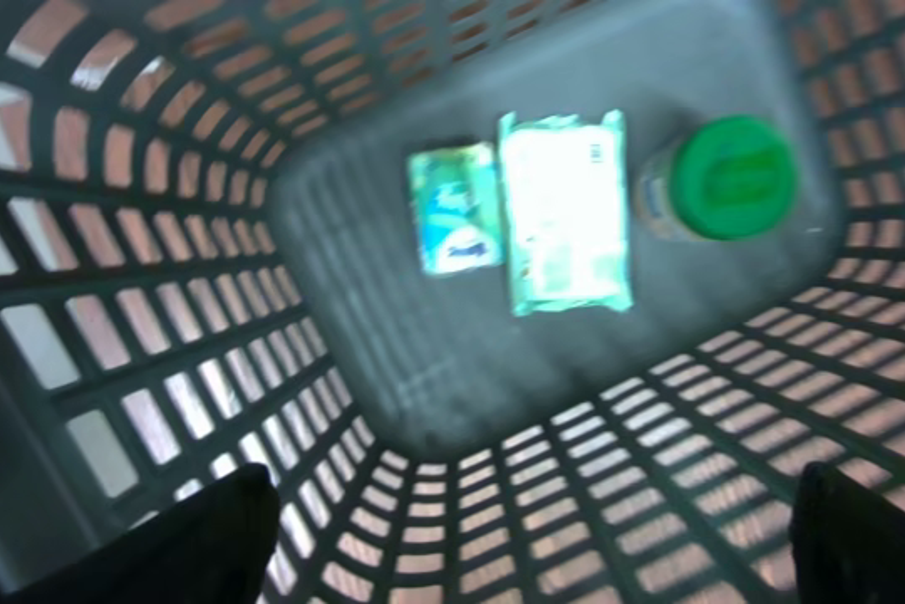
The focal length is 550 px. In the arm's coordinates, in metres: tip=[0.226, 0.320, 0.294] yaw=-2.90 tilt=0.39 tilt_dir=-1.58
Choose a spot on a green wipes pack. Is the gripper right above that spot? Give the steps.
Green wipes pack: pixel (451, 173)
Where the gripper would land: (465, 321)
Offset right in the picture ≈ -0.009 m
Offset up in the picture ≈ 0.094 m
Picture right, in the arm's axes = (cos(yaw), sin(yaw)) = (cos(-2.90), sin(-2.90)) = (-0.971, -0.239)
Picture up, in the arm's axes = (-sin(yaw), cos(yaw)) = (0.239, -0.971)
Move = offset right × picture right + offset up × picture up = -0.009 × (-0.971, -0.239) + 0.094 × (0.239, -0.971) = (0.031, -0.089) m
New position = tip + move = (0.226, 0.320) + (0.031, -0.089) = (0.257, 0.231) m
Distance to move = √(0.031² + (-0.089)²) = 0.094 m
Lined up (within 0.02 m)? 0.094 ≥ 0.02, so no
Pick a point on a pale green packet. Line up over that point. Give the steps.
Pale green packet: pixel (560, 151)
Where the gripper would land: (465, 321)
Offset right in the picture ≈ 0.059 m
Offset up in the picture ≈ 0.109 m
Picture right, in the arm's axes = (cos(yaw), sin(yaw)) = (cos(-2.90), sin(-2.90)) = (-0.971, -0.239)
Picture up, in the arm's axes = (-sin(yaw), cos(yaw)) = (0.239, -0.971)
Move = offset right × picture right + offset up × picture up = 0.059 × (-0.971, -0.239) + 0.109 × (0.239, -0.971) = (-0.031, -0.120) m
New position = tip + move = (0.226, 0.320) + (-0.031, -0.120) = (0.195, 0.200) m
Distance to move = √((-0.031)² + (-0.120)²) = 0.124 m
Lined up before moving (within 0.02 m)? 0.124 ≥ 0.02, so no
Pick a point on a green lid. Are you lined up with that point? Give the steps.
Green lid: pixel (734, 175)
Where the gripper would land: (465, 321)
Offset right in the picture ≈ 0.141 m
Offset up in the picture ≈ 0.088 m
Picture right, in the arm's axes = (cos(yaw), sin(yaw)) = (cos(-2.90), sin(-2.90)) = (-0.971, -0.239)
Picture up, in the arm's axes = (-sin(yaw), cos(yaw)) = (0.239, -0.971)
Move = offset right × picture right + offset up × picture up = 0.141 × (-0.971, -0.239) + 0.088 × (0.239, -0.971) = (-0.116, -0.119) m
New position = tip + move = (0.226, 0.320) + (-0.116, -0.119) = (0.110, 0.201) m
Distance to move = √((-0.116)² + (-0.119)²) = 0.166 m
Lined up (within 0.02 m)? 0.166 ≥ 0.02, so no
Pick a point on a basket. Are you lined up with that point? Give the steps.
Basket: pixel (552, 458)
Where the gripper would land: (465, 321)
Offset right in the picture ≈ 0.049 m
Offset up in the picture ≈ -0.073 m
Picture right, in the arm's axes = (cos(yaw), sin(yaw)) = (cos(-2.90), sin(-2.90)) = (-0.971, -0.239)
Picture up, in the arm's axes = (-sin(yaw), cos(yaw)) = (0.239, -0.971)
Move = offset right × picture right + offset up × picture up = 0.049 × (-0.971, -0.239) + (-0.073) × (0.239, -0.971) = (-0.065, 0.059) m
New position = tip + move = (0.226, 0.320) + (-0.065, 0.059) = (0.161, 0.379) m
Distance to move = √((-0.065)² + 0.059²) = 0.088 m
Lined up (within 0.02 m)? 0.088 ≥ 0.02, so no
